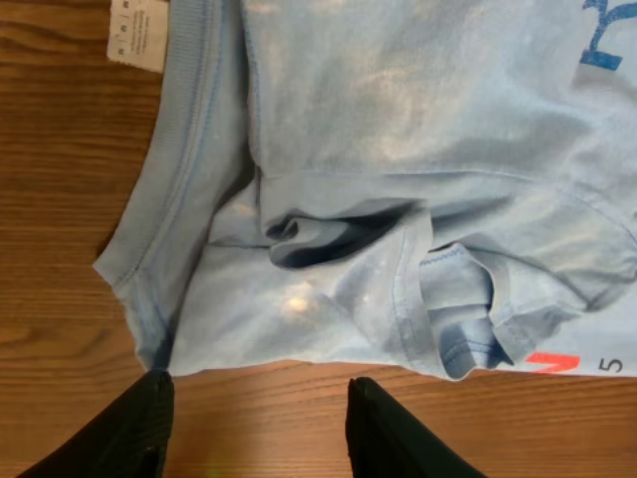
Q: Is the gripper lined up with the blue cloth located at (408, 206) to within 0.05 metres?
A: No.
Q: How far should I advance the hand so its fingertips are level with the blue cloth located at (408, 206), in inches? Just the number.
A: 5.0
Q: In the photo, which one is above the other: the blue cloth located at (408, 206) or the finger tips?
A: The blue cloth located at (408, 206).
